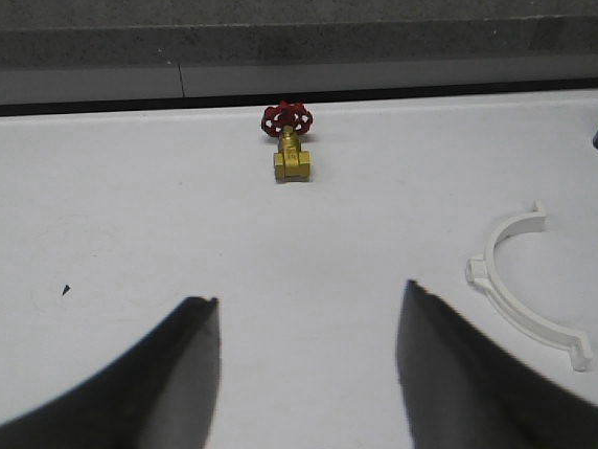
Measured from the camera, the surface at (8, 403) is 349mm away.
Of the surface at (35, 369) and the surface at (495, 445), the camera is closer to the surface at (495, 445).
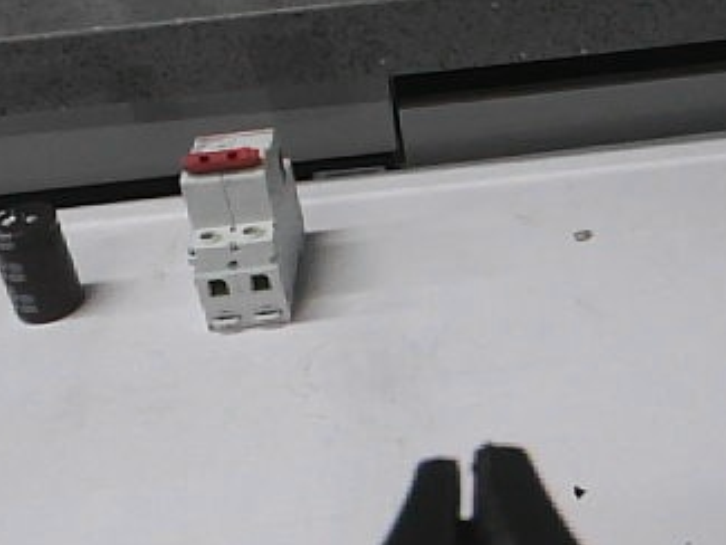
Measured from the camera, the surface at (488, 175) is 560mm away.
Of the surface at (407, 434) and the surface at (492, 300), the camera is closer to the surface at (407, 434).
